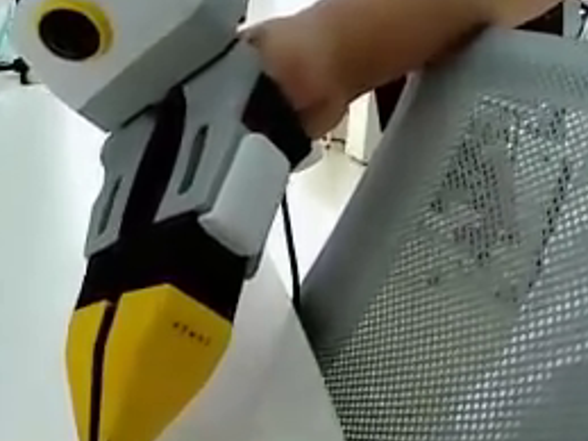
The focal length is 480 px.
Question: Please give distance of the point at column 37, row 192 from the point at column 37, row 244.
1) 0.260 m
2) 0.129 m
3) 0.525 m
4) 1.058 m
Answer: 2

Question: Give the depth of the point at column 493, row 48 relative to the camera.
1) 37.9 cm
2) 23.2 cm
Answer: 2

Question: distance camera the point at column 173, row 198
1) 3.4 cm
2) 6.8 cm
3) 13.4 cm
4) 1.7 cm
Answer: 3

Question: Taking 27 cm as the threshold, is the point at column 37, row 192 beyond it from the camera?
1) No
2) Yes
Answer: 2

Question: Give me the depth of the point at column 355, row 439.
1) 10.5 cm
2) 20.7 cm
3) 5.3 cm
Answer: 2

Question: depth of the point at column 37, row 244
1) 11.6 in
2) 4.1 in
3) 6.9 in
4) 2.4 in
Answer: 1

